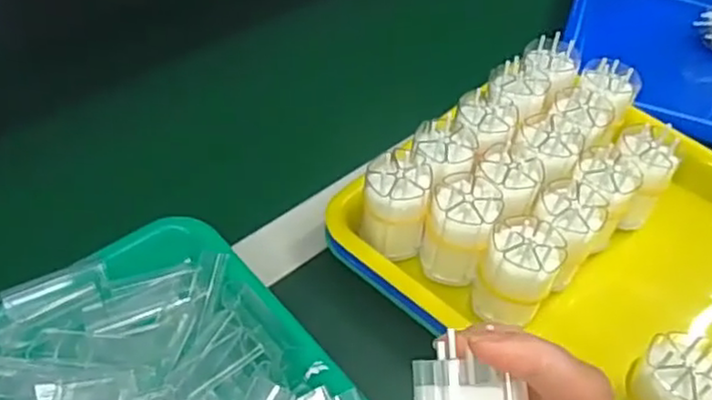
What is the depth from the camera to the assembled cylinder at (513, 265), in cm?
39.3
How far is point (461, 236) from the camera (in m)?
0.39
